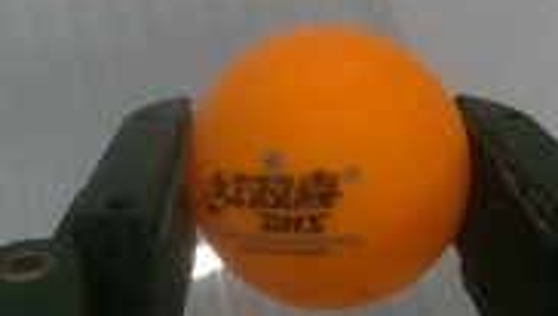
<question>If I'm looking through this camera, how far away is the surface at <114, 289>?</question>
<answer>7.4 cm.</answer>
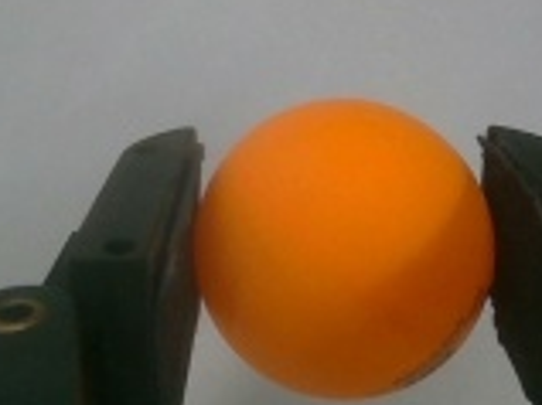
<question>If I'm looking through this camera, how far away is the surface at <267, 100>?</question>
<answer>20.1 cm.</answer>
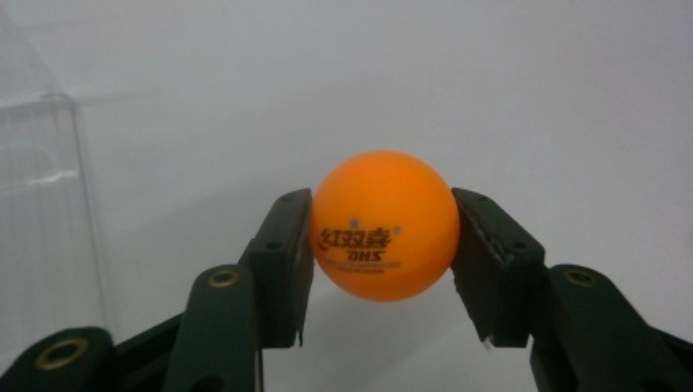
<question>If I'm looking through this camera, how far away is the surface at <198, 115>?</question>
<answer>19.9 cm.</answer>
